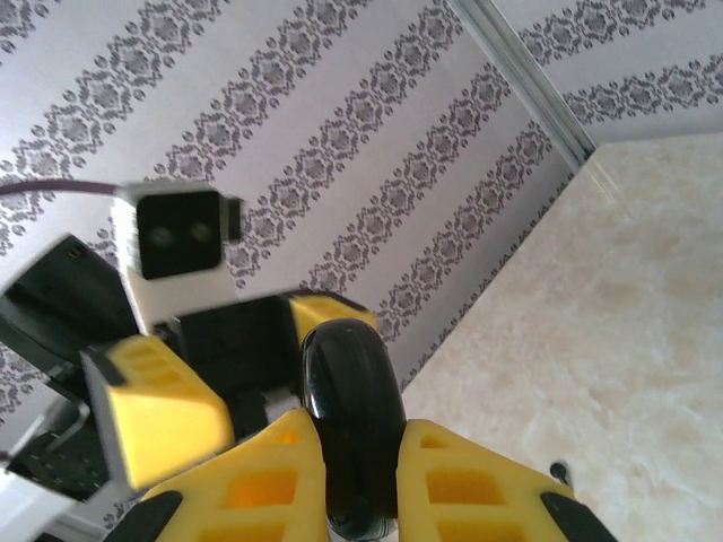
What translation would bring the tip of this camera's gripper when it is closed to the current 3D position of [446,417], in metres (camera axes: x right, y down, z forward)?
(0.120, 0.165, 0.536)

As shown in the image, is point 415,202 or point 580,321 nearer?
point 580,321

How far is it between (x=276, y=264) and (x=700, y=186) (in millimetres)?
590

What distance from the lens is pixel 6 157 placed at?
0.56 metres

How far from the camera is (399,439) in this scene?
85 mm

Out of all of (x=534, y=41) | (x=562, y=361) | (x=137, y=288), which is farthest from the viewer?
(x=534, y=41)

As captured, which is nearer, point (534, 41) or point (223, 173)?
point (223, 173)

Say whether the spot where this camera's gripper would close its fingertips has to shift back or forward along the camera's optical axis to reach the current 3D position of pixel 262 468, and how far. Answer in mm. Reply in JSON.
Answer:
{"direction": "back", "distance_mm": 22}

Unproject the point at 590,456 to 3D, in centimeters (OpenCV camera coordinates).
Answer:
(23.1, 18.3, 44.5)

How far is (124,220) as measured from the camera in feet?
0.64

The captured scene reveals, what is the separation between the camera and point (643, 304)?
1.676 feet

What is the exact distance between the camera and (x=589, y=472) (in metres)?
0.44

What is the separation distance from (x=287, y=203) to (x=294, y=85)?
0.575 feet

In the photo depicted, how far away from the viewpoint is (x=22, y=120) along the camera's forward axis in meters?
0.56

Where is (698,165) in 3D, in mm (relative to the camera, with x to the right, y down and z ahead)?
(444, -146, 580)

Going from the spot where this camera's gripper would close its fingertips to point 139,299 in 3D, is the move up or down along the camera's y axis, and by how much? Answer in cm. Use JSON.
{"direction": "up", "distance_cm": 2.4}

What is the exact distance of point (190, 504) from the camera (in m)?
0.06

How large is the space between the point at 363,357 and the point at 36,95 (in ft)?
2.20

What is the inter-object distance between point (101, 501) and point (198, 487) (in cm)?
77.8

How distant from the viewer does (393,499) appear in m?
0.09

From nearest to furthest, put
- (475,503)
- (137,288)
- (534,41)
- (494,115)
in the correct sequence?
(475,503) < (137,288) < (534,41) < (494,115)

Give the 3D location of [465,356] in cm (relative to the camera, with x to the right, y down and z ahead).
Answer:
(16.0, 12.4, 68.4)

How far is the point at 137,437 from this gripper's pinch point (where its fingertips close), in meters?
0.08

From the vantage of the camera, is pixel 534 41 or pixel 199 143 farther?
pixel 534 41

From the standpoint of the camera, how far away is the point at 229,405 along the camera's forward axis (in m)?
0.21

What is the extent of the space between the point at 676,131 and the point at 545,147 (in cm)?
21.0

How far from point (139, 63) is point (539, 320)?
2.117 ft
